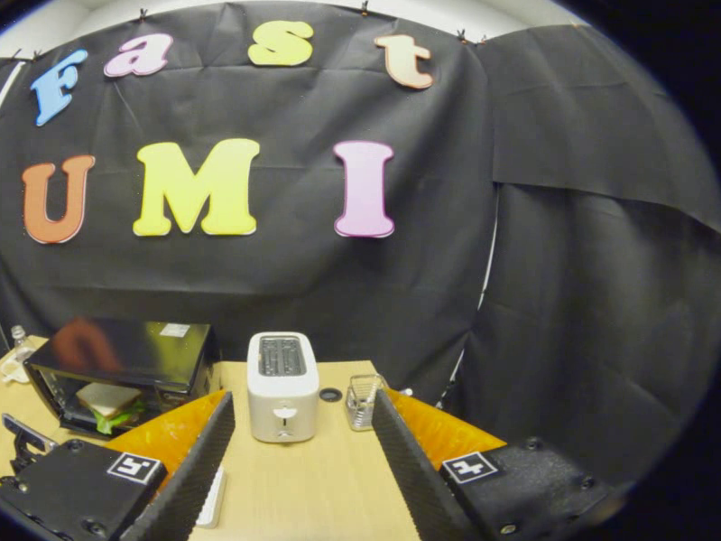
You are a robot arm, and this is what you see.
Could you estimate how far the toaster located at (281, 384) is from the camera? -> Maybe 403 mm.
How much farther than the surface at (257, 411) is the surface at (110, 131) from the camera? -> Something like 126 mm.
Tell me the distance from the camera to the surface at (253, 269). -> It's roughly 741 mm from the lens.
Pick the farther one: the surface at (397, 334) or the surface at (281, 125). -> The more distant is the surface at (397, 334).
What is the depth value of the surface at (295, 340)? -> Around 554 mm.
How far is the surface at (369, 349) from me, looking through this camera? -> 886 mm or so.
